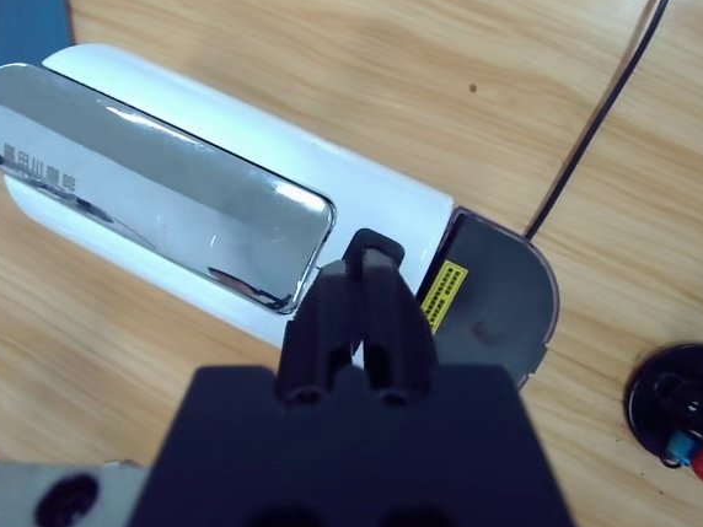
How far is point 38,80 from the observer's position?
15.1 centimetres

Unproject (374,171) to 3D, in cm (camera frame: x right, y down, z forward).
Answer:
(1.0, -3.9, 15.8)

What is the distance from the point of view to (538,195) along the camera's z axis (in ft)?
1.099

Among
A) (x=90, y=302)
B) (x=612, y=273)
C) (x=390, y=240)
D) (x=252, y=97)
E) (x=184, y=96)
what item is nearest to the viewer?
(x=390, y=240)

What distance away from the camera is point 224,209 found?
0.467 ft

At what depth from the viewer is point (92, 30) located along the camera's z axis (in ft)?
1.279

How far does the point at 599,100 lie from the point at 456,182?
0.456 ft

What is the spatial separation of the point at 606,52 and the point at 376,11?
20.7 centimetres

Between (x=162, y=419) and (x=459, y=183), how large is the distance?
398mm

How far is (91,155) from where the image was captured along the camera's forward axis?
0.148 m

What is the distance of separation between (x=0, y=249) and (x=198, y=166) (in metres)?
0.440

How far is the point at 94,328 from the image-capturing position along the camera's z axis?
0.401 meters

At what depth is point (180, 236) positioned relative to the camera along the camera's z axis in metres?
0.147

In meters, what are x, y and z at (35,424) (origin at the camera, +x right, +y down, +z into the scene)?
(-0.377, 0.192, 0.417)

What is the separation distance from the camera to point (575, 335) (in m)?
0.334

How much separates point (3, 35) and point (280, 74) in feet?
1.100

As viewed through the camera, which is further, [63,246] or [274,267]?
[63,246]

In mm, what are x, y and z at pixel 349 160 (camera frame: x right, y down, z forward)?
(-1, -44, 160)

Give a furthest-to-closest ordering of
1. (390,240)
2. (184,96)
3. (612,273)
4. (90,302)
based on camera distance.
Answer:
(90,302) → (612,273) → (184,96) → (390,240)

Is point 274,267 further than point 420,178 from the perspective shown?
No

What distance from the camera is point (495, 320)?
7.19 inches

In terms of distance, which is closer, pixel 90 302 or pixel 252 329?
pixel 252 329

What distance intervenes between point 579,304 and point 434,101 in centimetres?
22.9
